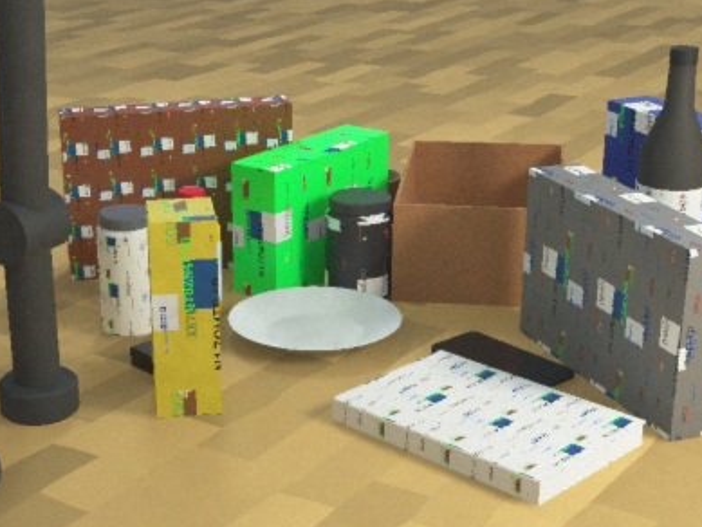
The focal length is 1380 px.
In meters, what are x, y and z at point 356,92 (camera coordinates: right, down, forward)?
(0.009, -0.333, 2.736)

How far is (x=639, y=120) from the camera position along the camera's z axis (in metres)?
1.740

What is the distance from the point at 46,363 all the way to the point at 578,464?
0.512m

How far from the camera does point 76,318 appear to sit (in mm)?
1601

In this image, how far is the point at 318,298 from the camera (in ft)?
5.350

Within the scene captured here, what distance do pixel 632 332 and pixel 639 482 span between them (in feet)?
0.564

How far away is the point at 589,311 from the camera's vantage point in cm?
143.1

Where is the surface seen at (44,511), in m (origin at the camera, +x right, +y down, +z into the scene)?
(-0.265, 0.215, 1.175)

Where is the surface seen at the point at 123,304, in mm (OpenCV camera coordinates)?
(-253, 45, 1524)

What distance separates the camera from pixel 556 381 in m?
1.436

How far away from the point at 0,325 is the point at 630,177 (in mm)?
798

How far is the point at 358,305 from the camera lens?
1.612 metres

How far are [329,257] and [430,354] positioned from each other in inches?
8.07

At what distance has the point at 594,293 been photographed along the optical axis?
4.650 ft

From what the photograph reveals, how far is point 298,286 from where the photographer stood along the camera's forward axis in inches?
66.21

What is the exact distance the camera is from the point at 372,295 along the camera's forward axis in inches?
63.81
